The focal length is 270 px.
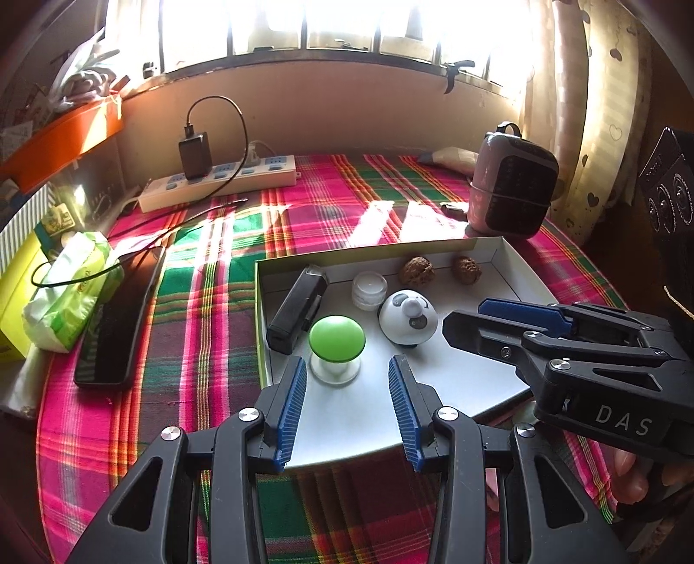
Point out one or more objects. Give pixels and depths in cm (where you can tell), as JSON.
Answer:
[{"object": "small clear jar", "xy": [369, 288]}, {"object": "white panda-faced toy", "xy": [407, 317], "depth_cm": 18.2}, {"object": "shallow white box", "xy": [459, 372], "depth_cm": 17.4}, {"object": "tissue pack", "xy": [65, 294]}, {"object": "black phone", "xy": [117, 320], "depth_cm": 17.5}, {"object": "power strip", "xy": [217, 182], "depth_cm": 32.0}]

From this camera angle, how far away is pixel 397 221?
30.5 centimetres

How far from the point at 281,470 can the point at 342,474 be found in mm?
80

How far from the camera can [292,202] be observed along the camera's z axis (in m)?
0.32

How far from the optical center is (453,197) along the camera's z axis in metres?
0.37

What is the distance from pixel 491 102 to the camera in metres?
0.44

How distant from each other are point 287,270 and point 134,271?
176 mm

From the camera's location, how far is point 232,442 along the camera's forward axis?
6.3cm

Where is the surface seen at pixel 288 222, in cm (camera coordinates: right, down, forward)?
(-6.6, -8.1, 28.8)

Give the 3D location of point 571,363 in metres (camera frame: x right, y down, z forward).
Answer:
(0.070, 0.022, 0.060)

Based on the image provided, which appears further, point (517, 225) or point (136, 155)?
point (136, 155)

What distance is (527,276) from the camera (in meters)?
0.21

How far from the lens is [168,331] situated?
0.18 m

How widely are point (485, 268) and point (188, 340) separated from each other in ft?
0.93

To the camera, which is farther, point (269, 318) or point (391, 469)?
point (269, 318)

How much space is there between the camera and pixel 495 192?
25.2 cm

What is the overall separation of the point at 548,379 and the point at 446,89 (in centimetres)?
60.0

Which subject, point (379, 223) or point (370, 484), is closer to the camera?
point (370, 484)
